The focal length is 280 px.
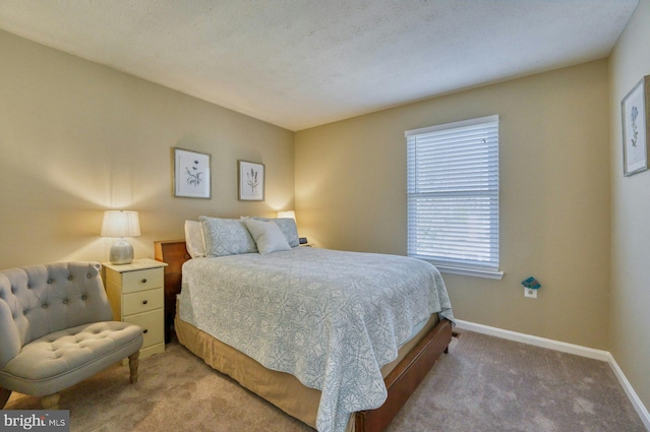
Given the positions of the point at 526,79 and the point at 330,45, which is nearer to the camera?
the point at 330,45

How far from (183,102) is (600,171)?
4.09 metres

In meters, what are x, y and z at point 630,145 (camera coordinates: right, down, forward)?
(2.08, -0.48, 1.89)

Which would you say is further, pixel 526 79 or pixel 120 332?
pixel 526 79

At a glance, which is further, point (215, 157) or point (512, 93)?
point (215, 157)

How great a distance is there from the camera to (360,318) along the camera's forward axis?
1399 millimetres

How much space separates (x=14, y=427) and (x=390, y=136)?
152 inches

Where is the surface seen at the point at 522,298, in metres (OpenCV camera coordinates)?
(1.93, 0.81, 2.70)

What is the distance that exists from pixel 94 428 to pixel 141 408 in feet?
0.77

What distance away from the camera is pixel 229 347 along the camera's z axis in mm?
2016

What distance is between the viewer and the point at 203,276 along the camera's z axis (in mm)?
2282

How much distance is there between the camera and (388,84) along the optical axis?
2.88 meters

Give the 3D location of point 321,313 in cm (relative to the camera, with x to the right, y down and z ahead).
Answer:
(-2, 52, 148)

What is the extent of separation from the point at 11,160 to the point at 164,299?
60.6 inches

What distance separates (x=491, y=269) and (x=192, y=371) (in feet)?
9.52

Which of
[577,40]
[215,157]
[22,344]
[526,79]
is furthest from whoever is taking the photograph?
[215,157]

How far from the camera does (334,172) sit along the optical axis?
4.05 meters

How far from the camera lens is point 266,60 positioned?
2410 millimetres

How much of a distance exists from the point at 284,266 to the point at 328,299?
69 cm

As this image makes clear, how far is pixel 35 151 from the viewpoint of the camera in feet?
7.06

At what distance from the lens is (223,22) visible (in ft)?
6.34

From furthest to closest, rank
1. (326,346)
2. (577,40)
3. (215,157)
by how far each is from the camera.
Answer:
(215,157) > (577,40) > (326,346)

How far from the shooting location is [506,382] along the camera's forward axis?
203 cm
